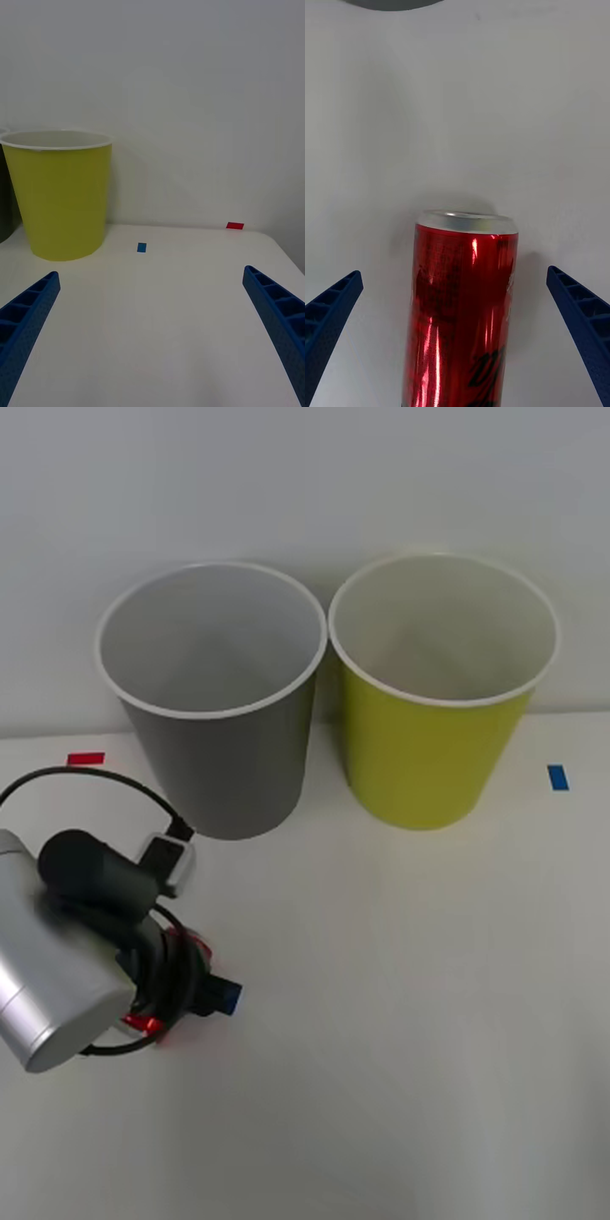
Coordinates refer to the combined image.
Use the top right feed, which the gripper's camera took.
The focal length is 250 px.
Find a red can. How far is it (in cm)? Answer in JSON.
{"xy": [464, 305], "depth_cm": 10.6}
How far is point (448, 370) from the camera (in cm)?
10.7
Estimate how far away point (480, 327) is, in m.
0.107
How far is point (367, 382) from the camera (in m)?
0.156
